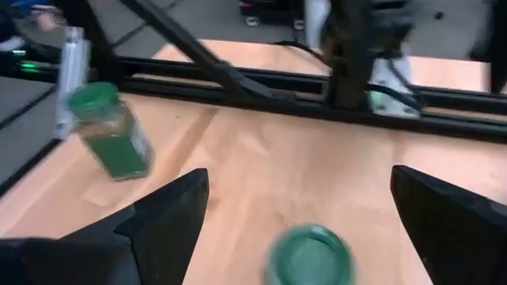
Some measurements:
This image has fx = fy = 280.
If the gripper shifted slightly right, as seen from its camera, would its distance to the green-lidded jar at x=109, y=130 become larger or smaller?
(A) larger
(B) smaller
A
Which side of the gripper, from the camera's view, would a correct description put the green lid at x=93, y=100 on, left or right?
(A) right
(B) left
B
